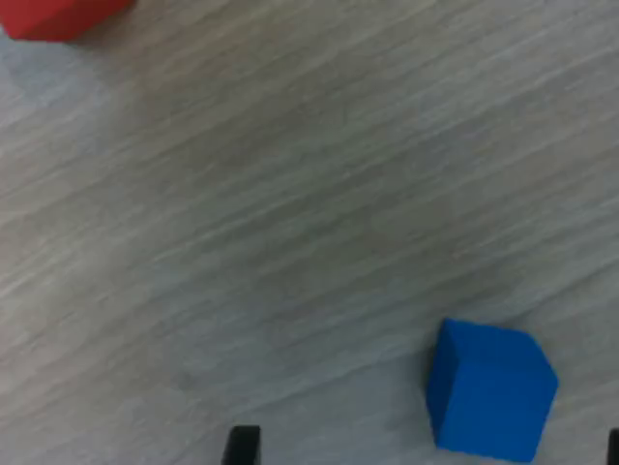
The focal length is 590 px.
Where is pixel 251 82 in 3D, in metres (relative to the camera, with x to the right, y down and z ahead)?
(-0.015, -0.040, 0.157)

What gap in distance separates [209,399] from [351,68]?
10.7cm

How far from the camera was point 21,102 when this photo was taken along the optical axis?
6.40 inches

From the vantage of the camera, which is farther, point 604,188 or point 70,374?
point 70,374

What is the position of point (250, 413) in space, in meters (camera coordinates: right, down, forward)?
(-0.018, 0.055, 0.184)

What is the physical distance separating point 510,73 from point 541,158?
0.079ft

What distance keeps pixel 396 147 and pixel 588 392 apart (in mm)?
92

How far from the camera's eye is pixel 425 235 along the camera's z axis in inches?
6.51

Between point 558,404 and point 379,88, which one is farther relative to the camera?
point 558,404

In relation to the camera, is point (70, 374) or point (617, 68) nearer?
point (617, 68)

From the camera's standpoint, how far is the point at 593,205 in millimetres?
160

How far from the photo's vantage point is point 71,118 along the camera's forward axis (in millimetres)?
163

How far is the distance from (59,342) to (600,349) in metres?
0.160

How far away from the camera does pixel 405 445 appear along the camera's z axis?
0.184m

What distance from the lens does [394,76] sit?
154mm

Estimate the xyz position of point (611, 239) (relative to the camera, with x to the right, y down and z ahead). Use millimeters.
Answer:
(82, 1, 162)

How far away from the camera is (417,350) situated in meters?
0.175

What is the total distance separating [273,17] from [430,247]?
7.5 cm

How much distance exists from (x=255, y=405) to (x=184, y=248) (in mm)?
54

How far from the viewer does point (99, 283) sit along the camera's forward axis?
0.176 m

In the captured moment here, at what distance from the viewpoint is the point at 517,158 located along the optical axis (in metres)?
0.158
